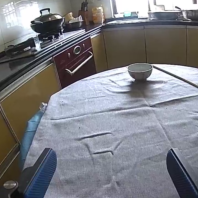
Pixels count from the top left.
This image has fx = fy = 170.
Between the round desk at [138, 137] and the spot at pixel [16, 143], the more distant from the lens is the spot at pixel [16, 143].
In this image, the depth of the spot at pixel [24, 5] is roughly 51.7 in.
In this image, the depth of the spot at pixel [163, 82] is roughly 27.3 in.
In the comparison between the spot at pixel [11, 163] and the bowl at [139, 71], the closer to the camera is the spot at pixel [11, 163].
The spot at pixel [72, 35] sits 48.6 in from the camera.
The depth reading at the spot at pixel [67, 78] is 40.9 in.
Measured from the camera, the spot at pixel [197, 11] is 59.1 in away.
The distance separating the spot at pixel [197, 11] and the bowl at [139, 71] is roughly 58.3 in.
